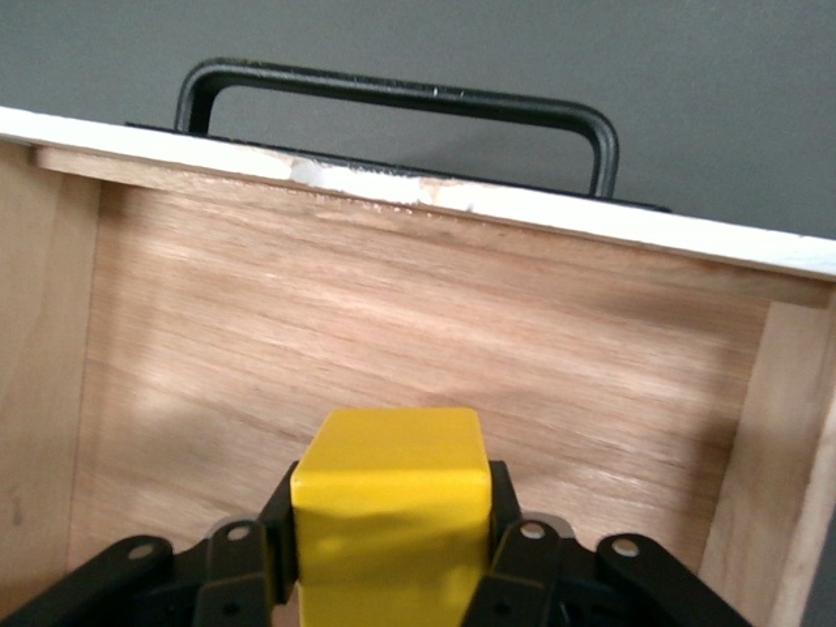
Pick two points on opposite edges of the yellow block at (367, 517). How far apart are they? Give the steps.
Actual size: about 4.7 cm
Opposite edges: (295, 517), (487, 517)
Size in pixels = 487 - 295 = 192 px
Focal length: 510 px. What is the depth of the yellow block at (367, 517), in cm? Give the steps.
Distance from the camera = focal length * actual size / size in pixels = 510 * 4.7 / 192 = 12.5 cm
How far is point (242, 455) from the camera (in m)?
0.24
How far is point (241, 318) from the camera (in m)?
0.24
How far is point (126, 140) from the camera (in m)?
0.16
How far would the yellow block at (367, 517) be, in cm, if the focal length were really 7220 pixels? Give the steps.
Distance from the camera = focal length * actual size / size in pixels = 7220 * 4.7 / 192 = 176.7 cm
